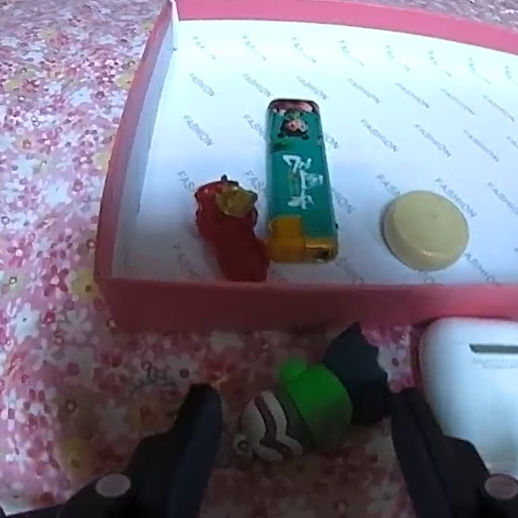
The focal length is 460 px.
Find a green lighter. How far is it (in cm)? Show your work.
Pixel: (299, 176)
Opposite edges: (266, 181), (329, 180)
Size in the image = sqrt((329 - 266)^2 + (181 - 180)^2) = 63 px
Actual size: about 2.3 cm
Distance = focal length * actual size / size in the image = 460 * 2.3 / 63 = 16.8 cm
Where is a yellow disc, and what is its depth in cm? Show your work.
Pixel: (425, 230)
Opposite edges: (393, 198), (456, 262)
Size in the image = sqrt((456 - 393)^2 + (262 - 198)^2) = 90 px
Actual size: about 3.3 cm
Distance = focal length * actual size / size in the image = 460 * 3.3 / 90 = 16.9 cm
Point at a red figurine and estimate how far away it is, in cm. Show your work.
Pixel: (231, 230)
Opposite edges: (202, 237), (255, 226)
Size in the image = sqrt((255 - 202)^2 + (237 - 226)^2) = 54 px
Actual size: about 1.8 cm
Distance = focal length * actual size / size in the image = 460 * 1.8 / 54 = 15.3 cm
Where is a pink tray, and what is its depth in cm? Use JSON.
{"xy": [397, 302], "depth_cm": 13.5}
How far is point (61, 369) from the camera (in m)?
0.129
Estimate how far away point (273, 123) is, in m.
0.182
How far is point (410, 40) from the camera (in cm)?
23.4
